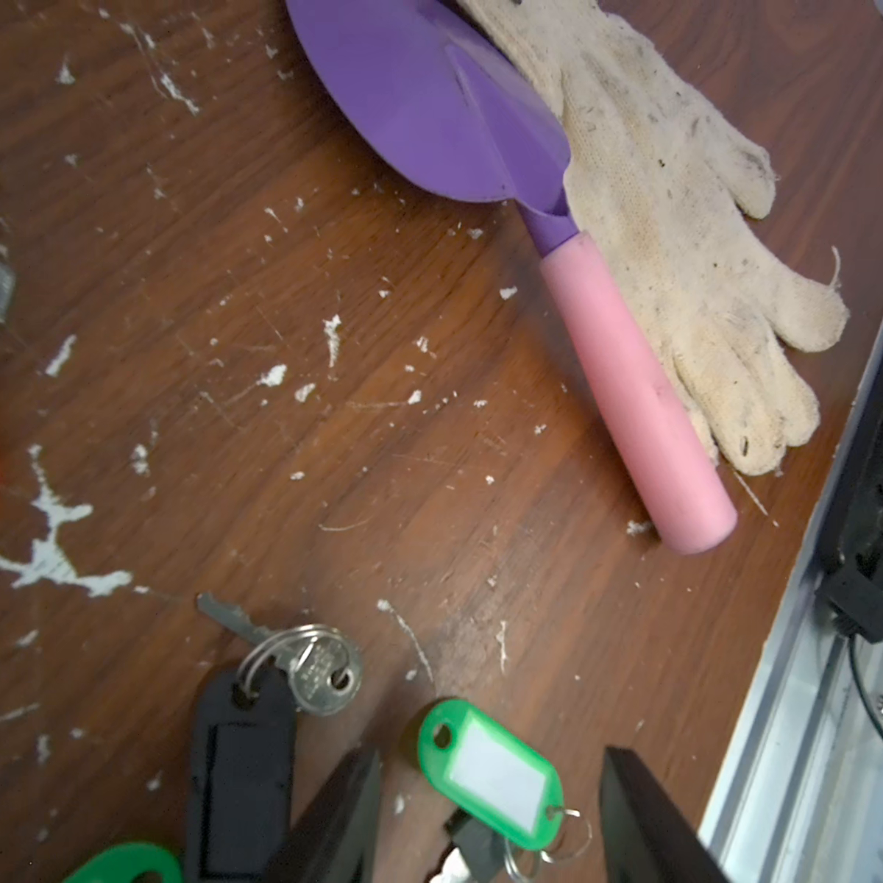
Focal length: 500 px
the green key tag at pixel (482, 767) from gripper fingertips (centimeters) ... 4
